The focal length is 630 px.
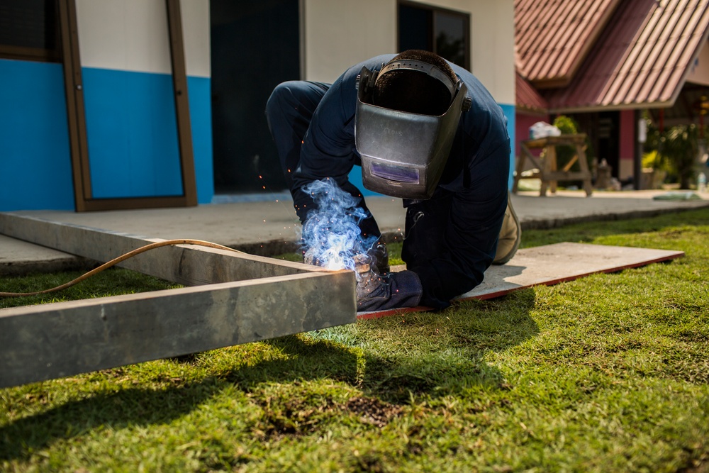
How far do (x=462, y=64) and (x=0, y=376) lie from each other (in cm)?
800

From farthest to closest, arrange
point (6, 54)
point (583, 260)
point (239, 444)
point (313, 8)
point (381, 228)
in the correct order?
point (313, 8) > point (6, 54) > point (381, 228) > point (583, 260) > point (239, 444)

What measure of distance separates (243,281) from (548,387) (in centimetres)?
78

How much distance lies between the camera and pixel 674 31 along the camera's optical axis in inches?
435

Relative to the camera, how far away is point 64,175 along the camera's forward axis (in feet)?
17.2

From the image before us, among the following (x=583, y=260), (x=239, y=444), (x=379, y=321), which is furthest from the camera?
(x=583, y=260)

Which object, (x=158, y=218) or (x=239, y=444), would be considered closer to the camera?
(x=239, y=444)

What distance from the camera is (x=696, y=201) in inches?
284

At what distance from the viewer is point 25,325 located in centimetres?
127

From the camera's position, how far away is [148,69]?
5613mm

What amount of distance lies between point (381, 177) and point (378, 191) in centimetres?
6

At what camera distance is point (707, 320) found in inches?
81.9

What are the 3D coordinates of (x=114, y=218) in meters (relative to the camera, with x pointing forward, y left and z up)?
(4.58, 1.75, 0.13)

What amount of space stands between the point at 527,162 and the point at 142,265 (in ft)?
30.8

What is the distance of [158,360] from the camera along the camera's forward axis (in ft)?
5.56

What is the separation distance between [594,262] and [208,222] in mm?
2505

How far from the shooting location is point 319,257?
222cm

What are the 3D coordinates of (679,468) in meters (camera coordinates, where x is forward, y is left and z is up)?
(1.14, -0.59, -0.42)

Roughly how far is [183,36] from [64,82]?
3.96 ft

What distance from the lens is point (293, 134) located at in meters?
2.80

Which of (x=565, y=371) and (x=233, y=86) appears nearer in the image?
(x=565, y=371)

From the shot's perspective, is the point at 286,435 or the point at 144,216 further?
the point at 144,216

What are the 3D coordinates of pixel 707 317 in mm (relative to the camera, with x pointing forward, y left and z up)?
(2117, -1189, -272)
